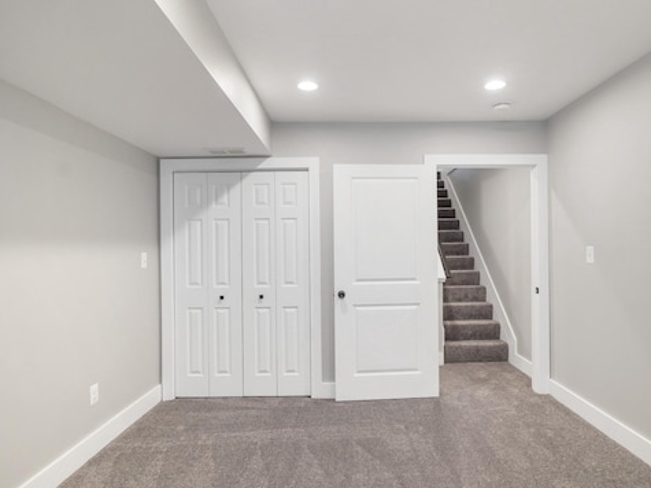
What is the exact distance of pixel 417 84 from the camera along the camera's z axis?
2394 mm

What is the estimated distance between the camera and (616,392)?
2245 mm

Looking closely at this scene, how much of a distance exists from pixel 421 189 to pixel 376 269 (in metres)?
0.75

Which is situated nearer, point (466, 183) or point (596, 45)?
point (596, 45)

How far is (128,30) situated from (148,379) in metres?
2.57

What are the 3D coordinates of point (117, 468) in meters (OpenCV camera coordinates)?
(-1.16, 1.26, 2.20)

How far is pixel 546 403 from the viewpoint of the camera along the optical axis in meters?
2.79

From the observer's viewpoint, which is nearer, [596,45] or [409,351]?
[596,45]

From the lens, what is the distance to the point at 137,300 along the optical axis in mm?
2912

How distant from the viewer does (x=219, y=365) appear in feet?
10.5

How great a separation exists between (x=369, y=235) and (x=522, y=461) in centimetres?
181

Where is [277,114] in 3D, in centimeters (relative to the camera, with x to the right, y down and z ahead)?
(-36, -101, 298)

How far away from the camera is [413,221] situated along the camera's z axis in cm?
304

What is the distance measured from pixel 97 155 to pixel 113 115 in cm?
38

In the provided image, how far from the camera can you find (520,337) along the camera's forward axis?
3606mm

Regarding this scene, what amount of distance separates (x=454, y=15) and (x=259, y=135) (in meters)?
1.45

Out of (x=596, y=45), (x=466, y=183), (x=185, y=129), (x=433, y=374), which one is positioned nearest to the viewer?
(x=596, y=45)

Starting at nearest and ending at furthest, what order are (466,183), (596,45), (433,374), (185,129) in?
(596,45)
(185,129)
(433,374)
(466,183)

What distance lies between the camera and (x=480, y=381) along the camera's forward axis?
3.28 metres

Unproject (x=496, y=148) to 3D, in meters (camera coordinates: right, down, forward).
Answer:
(1.45, -0.80, 3.08)

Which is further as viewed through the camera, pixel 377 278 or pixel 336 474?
pixel 377 278

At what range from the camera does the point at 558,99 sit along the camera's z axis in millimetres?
2614

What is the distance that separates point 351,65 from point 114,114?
4.42 feet
